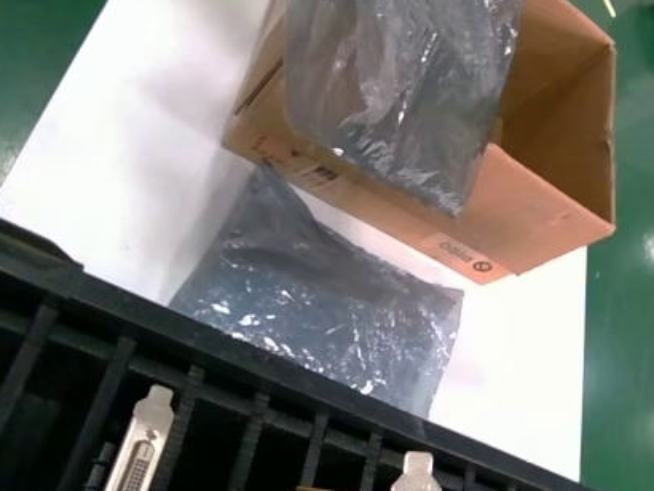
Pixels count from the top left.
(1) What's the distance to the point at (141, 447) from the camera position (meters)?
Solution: The depth is 0.287 meters.
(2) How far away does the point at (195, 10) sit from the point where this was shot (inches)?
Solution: It's 23.2 inches away.
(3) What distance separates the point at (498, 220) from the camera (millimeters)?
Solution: 540 millimeters from the camera.
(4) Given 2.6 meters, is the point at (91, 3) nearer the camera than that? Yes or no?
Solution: yes
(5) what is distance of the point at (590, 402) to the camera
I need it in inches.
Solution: The point at (590, 402) sits about 71.0 inches away.
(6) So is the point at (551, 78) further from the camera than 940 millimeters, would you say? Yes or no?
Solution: no
